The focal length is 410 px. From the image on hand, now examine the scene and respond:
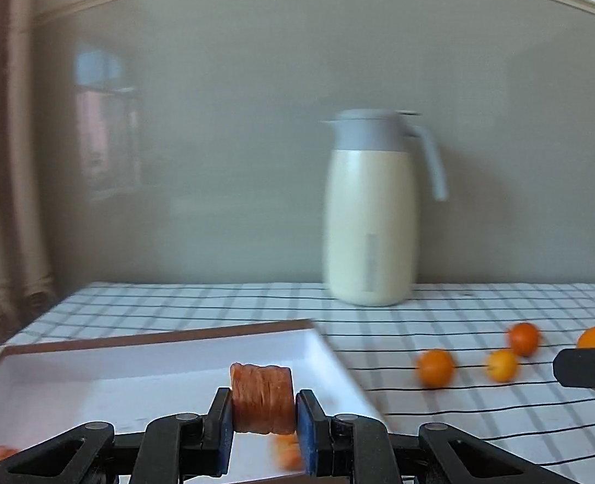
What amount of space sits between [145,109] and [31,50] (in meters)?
0.28

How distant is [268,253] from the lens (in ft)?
2.30

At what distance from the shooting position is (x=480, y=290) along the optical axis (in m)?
0.64

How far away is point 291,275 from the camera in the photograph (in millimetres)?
707

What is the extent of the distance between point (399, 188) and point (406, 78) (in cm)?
22.2

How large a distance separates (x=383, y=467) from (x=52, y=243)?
2.691 feet

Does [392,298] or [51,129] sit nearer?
[392,298]

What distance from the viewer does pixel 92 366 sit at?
36.6cm

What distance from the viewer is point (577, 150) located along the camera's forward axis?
633mm

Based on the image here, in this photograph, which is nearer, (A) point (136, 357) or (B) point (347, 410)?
(B) point (347, 410)

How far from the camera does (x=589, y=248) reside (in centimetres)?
66.4

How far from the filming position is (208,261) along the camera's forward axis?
710 mm

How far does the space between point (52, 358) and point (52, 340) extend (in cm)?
13.3

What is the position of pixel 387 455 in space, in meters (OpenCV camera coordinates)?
(0.020, 0.045, 0.078)

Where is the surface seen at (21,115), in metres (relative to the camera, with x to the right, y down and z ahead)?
(-0.486, -0.248, 0.594)

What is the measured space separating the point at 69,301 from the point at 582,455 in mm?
724

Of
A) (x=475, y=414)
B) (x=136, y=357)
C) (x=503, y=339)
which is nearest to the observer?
(x=475, y=414)

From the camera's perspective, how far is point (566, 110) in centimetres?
62.0

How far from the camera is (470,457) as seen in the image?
0.08 m

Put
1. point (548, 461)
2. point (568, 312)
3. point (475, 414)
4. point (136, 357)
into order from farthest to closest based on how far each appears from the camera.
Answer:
point (568, 312) > point (136, 357) > point (475, 414) > point (548, 461)

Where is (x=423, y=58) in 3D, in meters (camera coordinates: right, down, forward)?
(0.216, -0.315, 0.625)

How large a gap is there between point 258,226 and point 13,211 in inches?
17.76

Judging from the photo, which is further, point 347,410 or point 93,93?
point 93,93
